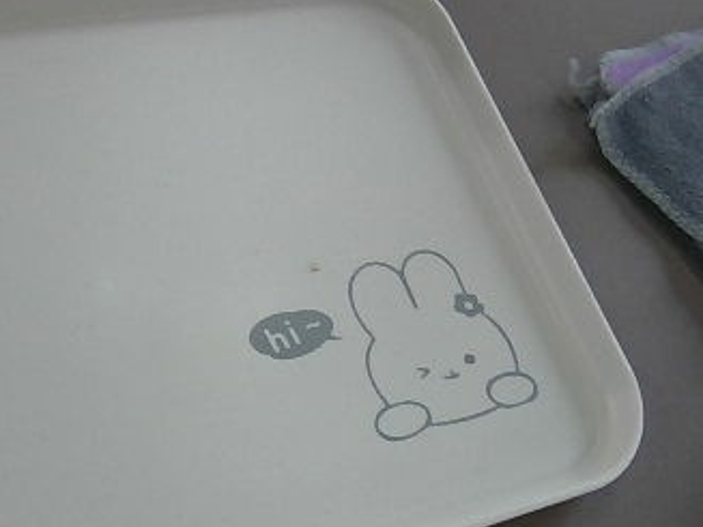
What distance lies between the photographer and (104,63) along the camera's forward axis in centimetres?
35.7

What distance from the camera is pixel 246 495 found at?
0.287m

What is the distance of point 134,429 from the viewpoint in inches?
11.40

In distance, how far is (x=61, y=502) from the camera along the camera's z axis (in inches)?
10.75

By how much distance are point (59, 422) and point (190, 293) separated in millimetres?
59

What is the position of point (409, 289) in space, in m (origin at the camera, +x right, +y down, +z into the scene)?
(0.020, 0.009, 0.340)

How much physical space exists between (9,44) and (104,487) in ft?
0.529

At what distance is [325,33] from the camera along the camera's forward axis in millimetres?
391

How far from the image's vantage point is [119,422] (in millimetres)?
290

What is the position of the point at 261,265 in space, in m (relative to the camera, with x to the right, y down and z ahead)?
(-0.030, 0.001, 0.330)

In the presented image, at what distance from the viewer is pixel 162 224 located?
0.328m

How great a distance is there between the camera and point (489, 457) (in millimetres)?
314

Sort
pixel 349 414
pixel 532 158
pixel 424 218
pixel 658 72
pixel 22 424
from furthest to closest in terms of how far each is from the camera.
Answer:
pixel 658 72, pixel 532 158, pixel 424 218, pixel 349 414, pixel 22 424

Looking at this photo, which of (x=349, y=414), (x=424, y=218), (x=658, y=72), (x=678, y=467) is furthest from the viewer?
(x=658, y=72)

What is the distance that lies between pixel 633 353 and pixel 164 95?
0.187 metres

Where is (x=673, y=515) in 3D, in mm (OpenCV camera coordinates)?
(106, 82, 321)

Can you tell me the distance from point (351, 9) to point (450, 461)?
0.186 m

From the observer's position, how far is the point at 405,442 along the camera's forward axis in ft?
1.016

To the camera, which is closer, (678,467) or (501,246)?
(678,467)

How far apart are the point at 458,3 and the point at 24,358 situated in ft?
0.759

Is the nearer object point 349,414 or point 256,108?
point 349,414

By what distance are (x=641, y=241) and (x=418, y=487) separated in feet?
0.460

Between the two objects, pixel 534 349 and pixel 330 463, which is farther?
pixel 534 349
